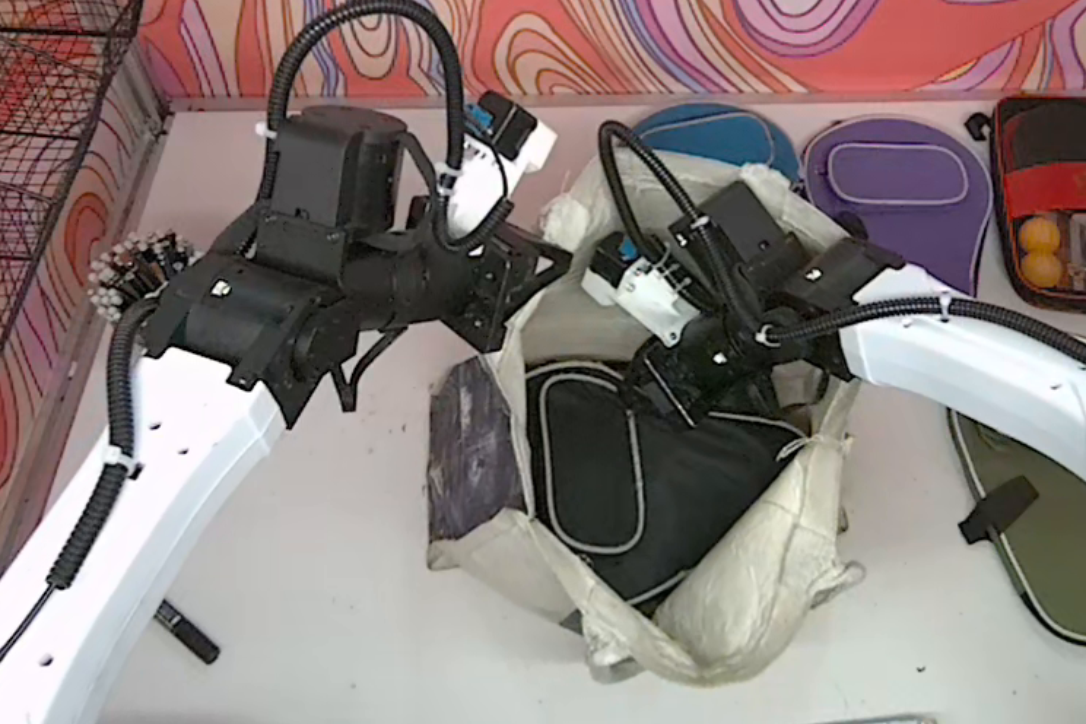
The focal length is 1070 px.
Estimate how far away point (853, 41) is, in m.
1.20
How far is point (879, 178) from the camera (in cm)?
112.3
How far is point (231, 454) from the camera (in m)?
0.48
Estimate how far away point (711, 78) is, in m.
1.25
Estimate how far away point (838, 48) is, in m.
1.21
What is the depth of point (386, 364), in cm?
65.5
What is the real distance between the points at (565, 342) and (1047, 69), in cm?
69.3
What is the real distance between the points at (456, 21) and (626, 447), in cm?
54.9
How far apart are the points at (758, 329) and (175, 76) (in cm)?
85.7
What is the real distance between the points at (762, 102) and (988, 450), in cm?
48.7
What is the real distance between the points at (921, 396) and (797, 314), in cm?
9.0
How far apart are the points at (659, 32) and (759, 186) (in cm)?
49.1
